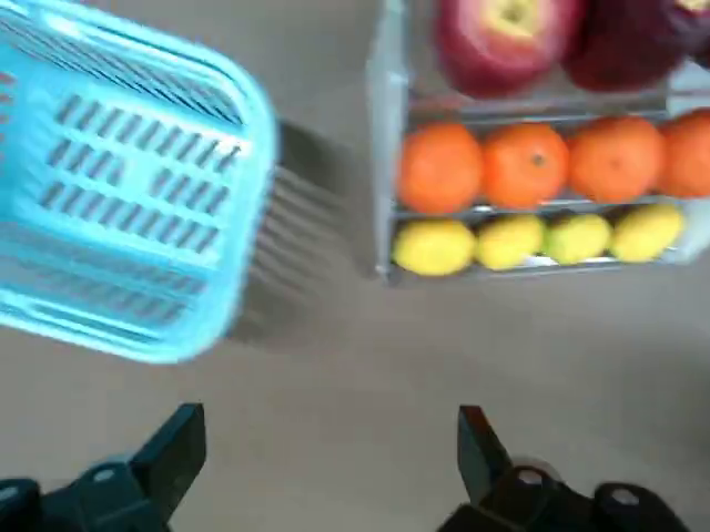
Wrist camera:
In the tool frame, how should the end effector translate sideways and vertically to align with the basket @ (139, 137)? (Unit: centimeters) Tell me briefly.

Move 23.5 centimeters left and 15.6 centimeters up.

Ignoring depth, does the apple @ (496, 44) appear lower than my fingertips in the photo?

No.

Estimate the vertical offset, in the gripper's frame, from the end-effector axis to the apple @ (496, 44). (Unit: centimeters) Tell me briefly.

Just 16.3 centimeters up.

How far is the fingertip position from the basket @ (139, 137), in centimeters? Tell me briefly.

Looks like 43.3 centimeters.

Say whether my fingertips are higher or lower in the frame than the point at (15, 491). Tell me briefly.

The fingertips are higher in the frame.

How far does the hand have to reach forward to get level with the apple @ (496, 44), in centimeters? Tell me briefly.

Looks like 9.7 centimeters.

